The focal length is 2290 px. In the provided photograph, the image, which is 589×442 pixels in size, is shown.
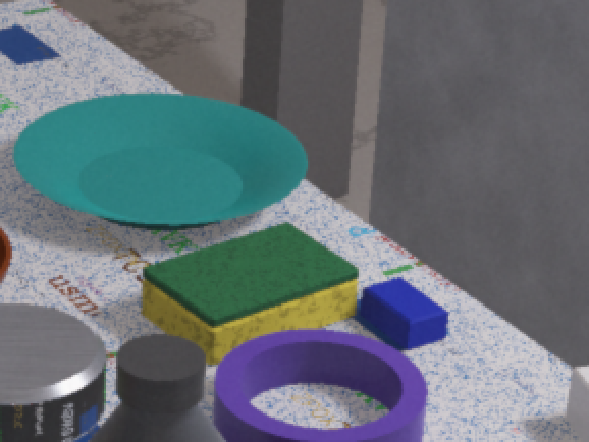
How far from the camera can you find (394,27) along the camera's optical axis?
169.9cm

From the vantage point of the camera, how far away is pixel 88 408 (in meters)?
1.04

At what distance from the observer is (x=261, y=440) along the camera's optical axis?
1.03m

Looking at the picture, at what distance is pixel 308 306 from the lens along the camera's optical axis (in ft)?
3.73

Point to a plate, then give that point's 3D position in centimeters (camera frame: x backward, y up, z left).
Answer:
(159, 159), at (-129.9, 3.4, 7.6)

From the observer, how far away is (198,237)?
1.23 metres

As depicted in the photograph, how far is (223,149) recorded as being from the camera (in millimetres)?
1309
